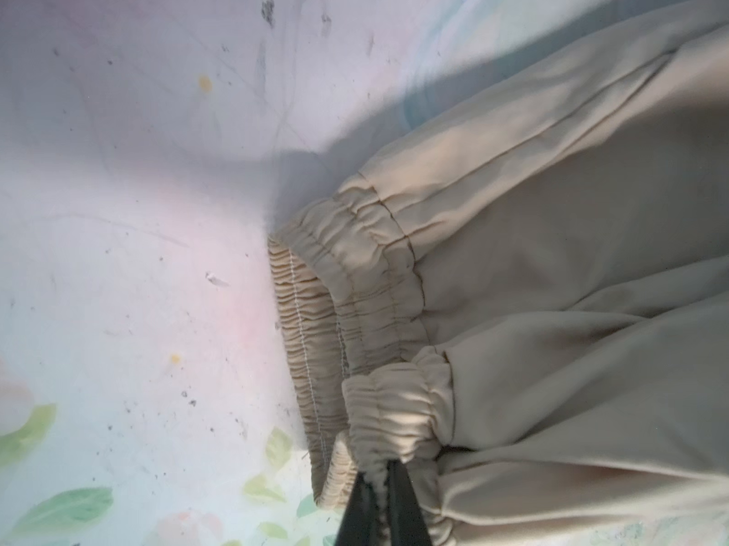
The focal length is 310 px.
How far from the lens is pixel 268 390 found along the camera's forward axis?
0.170 metres

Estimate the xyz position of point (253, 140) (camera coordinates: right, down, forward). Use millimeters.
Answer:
(-45, -50, 132)

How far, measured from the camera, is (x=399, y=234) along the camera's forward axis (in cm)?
14.7

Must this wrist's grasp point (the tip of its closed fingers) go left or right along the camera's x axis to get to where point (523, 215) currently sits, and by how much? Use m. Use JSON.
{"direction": "right", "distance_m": 0.080}

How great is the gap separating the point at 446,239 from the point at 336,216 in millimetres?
58

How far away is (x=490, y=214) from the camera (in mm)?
158

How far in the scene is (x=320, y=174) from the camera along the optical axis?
13.9cm

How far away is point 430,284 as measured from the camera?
0.527ft

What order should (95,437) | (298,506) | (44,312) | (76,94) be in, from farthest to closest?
(298,506) → (95,437) → (44,312) → (76,94)

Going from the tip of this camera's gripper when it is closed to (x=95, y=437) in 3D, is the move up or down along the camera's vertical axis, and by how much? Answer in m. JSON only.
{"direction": "down", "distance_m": 0.023}

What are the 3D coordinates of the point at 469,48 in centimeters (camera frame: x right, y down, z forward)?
(4.4, -8.7, 13.3)

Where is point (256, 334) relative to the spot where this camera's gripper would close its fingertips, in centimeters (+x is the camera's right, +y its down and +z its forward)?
(-5.9, -2.8, 6.9)

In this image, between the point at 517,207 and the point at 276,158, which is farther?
the point at 517,207

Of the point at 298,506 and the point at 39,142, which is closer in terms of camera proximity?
the point at 39,142

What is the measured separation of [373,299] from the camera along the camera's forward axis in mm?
146

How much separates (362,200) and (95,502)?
0.722 feet

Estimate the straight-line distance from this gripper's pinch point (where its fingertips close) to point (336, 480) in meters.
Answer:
0.058

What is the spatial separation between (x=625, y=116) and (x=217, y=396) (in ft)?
0.823

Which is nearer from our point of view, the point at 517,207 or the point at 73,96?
the point at 73,96

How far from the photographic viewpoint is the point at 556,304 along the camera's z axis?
156 millimetres

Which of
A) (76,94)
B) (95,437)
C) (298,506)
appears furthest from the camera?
(298,506)

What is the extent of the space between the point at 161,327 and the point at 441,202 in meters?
0.144

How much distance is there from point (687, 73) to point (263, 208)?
0.697 ft

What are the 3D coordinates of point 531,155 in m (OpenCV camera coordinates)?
(0.080, -0.052, 0.148)

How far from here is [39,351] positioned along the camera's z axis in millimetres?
144

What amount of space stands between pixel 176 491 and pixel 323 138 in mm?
206

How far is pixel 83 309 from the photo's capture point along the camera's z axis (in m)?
0.142
